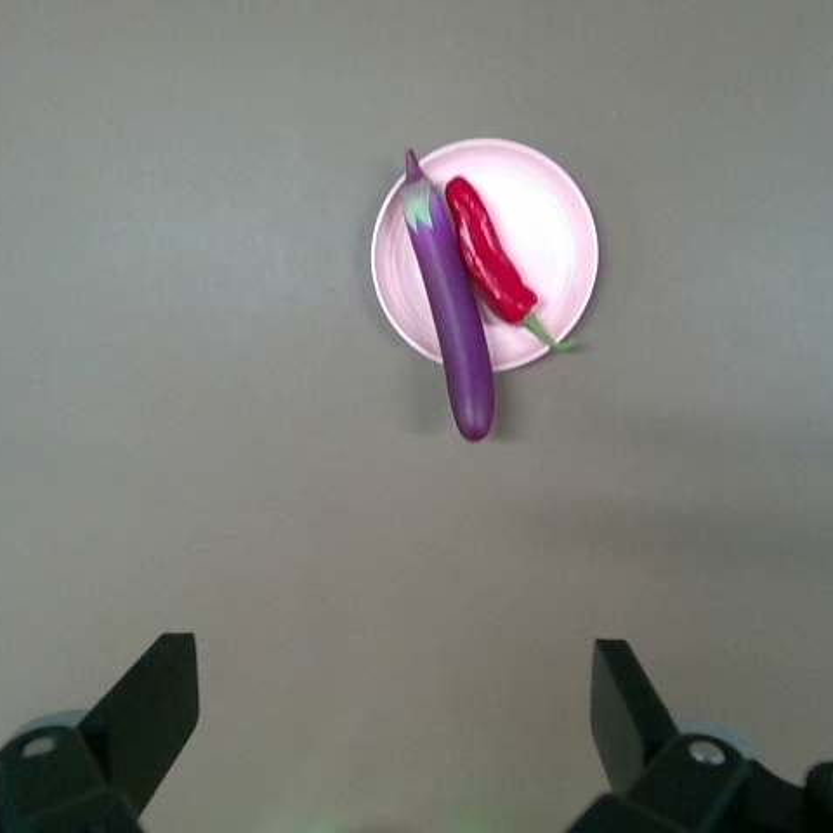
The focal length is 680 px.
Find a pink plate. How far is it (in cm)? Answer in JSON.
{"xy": [538, 207], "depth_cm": 59.4}
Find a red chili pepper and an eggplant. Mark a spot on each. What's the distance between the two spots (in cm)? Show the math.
Red chili pepper: at (488, 261), depth ≈ 58.0 cm
Eggplant: at (469, 372), depth ≈ 56.1 cm
Difference across the image ≈ 9.9 cm
Depth difference = 58.0 - 56.1 = 1.9 cm
Straight-line distance = √(difference across the image² + depth difference²) = √(9.9² + 1.9²) = 10.1 cm
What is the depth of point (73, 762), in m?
0.10
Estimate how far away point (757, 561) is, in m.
0.64
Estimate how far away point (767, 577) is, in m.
0.64
